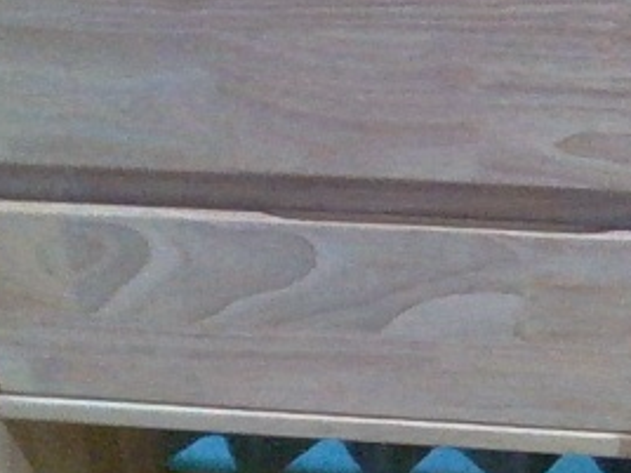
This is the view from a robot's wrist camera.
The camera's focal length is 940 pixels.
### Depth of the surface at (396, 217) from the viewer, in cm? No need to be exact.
51 cm

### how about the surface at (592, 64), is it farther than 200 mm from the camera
yes

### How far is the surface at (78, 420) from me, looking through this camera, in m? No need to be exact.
0.61 m

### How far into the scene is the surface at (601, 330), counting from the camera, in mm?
517 mm

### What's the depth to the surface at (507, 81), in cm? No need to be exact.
46 cm

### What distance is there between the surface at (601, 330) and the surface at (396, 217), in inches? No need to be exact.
5 in

